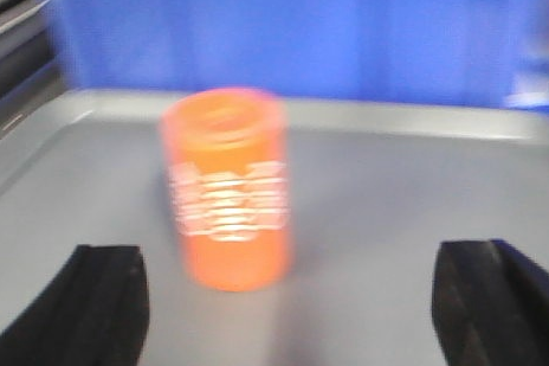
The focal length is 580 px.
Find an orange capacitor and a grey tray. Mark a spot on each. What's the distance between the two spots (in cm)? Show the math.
Orange capacitor: pixel (223, 133), depth ≈ 22.9 cm
Grey tray: pixel (335, 344), depth ≈ 23.8 cm
Difference in the image plane ≈ 9.6 cm
Depth difference = 23.8 - 22.9 = 0.9 cm
Total distance = √(difference in the image plane² + depth difference²) = √(9.6² + 0.9²) = 9.6 cm
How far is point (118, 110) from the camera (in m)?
0.420
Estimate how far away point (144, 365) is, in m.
0.234
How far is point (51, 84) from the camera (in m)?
0.486
